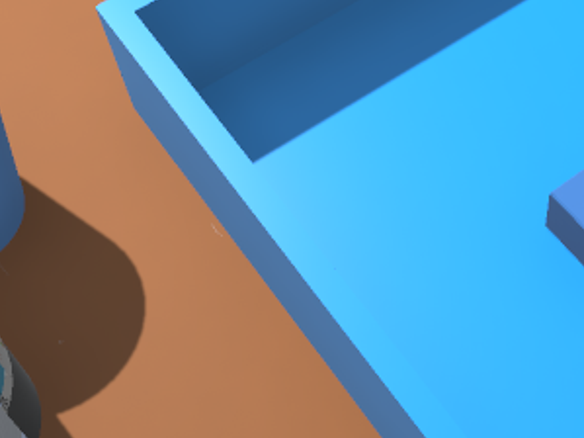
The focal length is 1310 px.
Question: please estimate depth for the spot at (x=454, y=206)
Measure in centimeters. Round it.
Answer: 57

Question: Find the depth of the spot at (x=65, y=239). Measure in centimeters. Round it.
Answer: 59

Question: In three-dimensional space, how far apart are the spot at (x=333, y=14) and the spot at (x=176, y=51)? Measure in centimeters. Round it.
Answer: 9

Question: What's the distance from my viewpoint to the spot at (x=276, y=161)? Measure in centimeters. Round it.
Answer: 59

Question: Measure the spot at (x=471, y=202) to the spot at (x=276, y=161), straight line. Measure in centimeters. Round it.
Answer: 9

